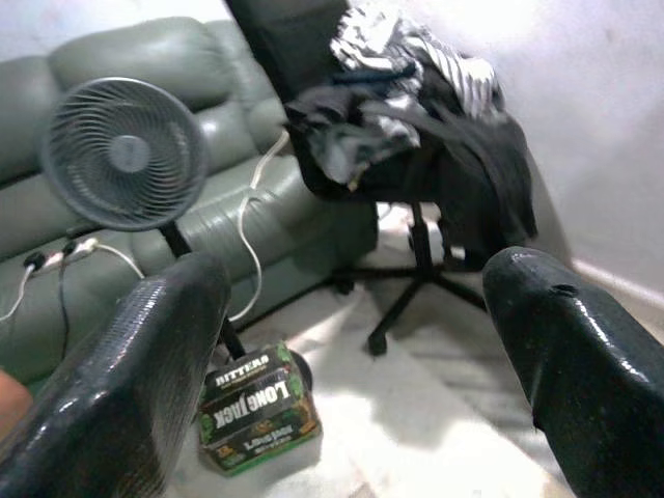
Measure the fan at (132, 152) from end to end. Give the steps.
Physical size ≈ 23.4 cm
Endpoints: (104, 226), (157, 88)
Size in the image = √((157 - 104)² + (226 - 88)²) = 148 px
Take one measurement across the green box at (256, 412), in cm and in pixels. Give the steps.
Physical size ≈ 21.5 cm
Endpoints: (233, 362), (276, 454)
Size in the image = √((276 - 233)² + (454 - 362)²) = 102 px
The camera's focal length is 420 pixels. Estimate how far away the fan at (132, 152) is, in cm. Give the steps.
Distance from the camera = focal length × physical size / size in the image = 420 × 23.4 / 148 = 66.4 cm
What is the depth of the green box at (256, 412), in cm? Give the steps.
Distance from the camera = focal length × physical size / size in the image = 420 × 21.5 / 102 = 88.5 cm
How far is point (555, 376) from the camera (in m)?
0.073
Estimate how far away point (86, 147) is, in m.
0.630
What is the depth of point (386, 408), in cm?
96.9
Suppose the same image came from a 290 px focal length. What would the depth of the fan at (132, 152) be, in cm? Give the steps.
Distance from the camera = focal length × physical size / size in the image = 290 × 23.4 / 148 = 45.9 cm
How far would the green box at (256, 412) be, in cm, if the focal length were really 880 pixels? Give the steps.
Distance from the camera = focal length × physical size / size in the image = 880 × 21.5 / 102 = 185.5 cm
